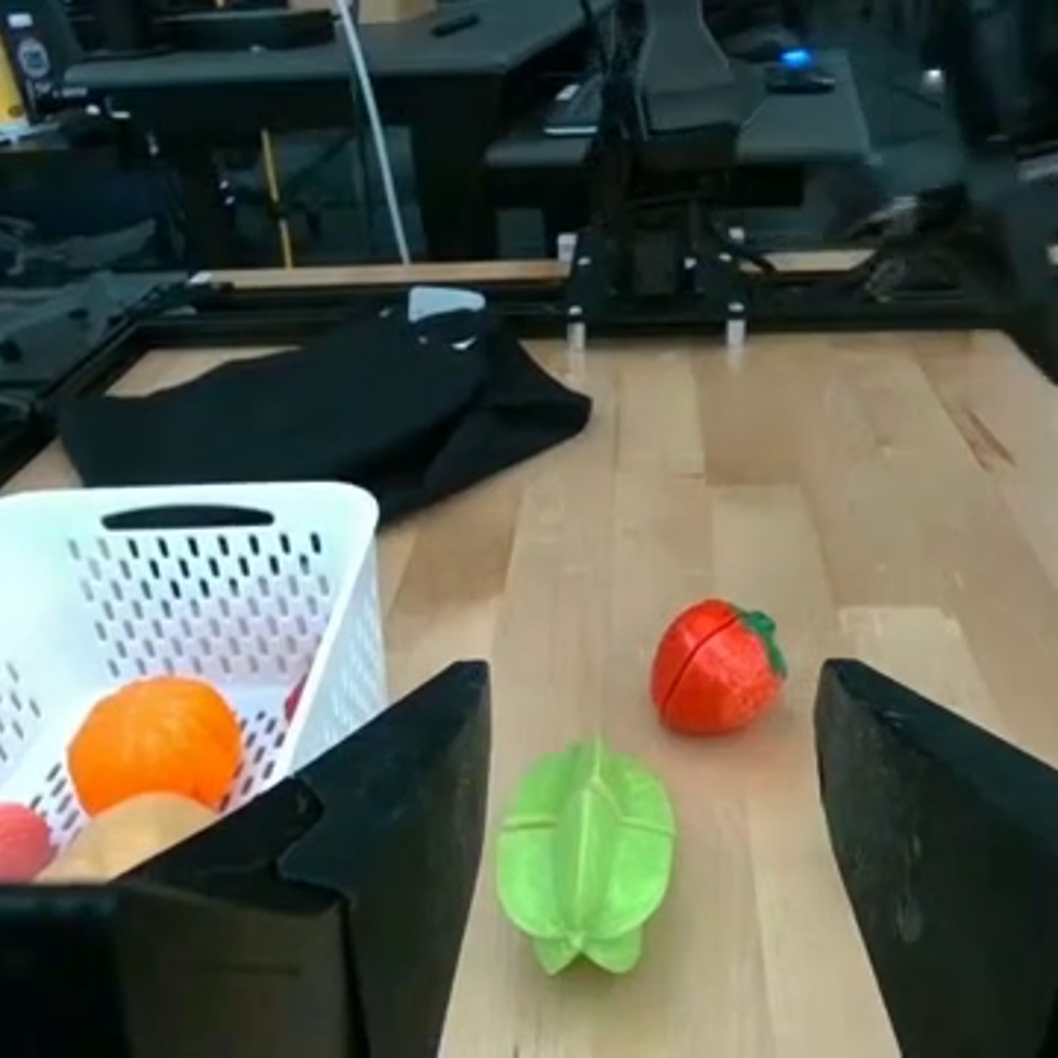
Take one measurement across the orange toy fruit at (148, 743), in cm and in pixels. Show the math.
True size ~ 5.2 cm
Edges: (67, 748), (238, 739)
Apparent size = sqrt((238 - 67)**2 + (748 - 739)**2) = 171 px
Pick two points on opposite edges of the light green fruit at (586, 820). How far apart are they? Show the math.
True size ~ 6.2 cm
Edges: (586, 742), (586, 953)
Apparent size = 953 - 742 = 211 px
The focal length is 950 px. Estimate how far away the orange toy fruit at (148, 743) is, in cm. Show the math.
Depth = focal length * true size / apparent size = 950 * 5.2 / 171 = 28.9 cm
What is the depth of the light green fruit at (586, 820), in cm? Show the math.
Depth = focal length * true size / apparent size = 950 * 6.2 / 211 = 27.9 cm
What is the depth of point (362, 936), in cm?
6.1
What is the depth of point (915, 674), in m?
0.361
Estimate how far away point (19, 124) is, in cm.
182.1
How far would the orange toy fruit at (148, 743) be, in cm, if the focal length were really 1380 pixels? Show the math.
Depth = focal length * true size / apparent size = 1380 * 5.2 / 171 = 42.0 cm
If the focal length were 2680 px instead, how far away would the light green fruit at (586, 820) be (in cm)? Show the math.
Depth = focal length * true size / apparent size = 2680 * 6.2 / 211 = 78.7 cm
